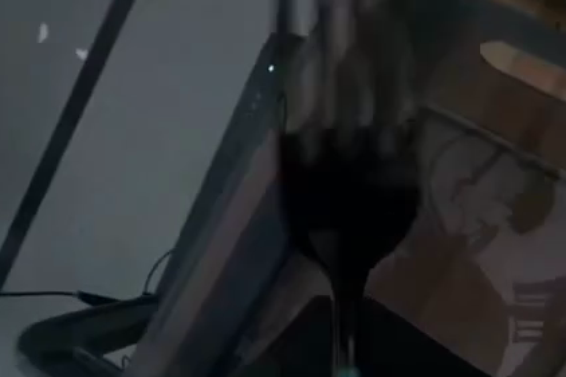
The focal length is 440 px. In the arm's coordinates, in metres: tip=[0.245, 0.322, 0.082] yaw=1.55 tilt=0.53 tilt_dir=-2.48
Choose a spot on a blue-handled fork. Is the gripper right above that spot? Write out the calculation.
Blue-handled fork: pixel (342, 227)
Spot straight below the gripper: (404, 298)
Gap right in the picture ~ 0.004 m
Gap up in the picture ~ 0.022 m
Picture right, in the arm's axes = (cos(yaw), sin(yaw)) = (cos(1.55), sin(1.55)) = (0.021, 1.000)
Picture up, in the arm's axes = (-sin(yaw), cos(yaw)) = (-1.000, 0.021)
Move = gap right * picture right + gap up * picture up = 0.004 * (0.021, 1.000) + 0.022 * (-1.000, 0.021) = (-0.022, 0.004) m
New position = tip + move = (0.245, 0.322) + (-0.022, 0.004) = (0.223, 0.326) m
Distance to move = sqrt((-0.022)**2 + 0.004**2) = 0.022 m
Lined up (within 0.02 m)? 0.022 >= 0.02, so no
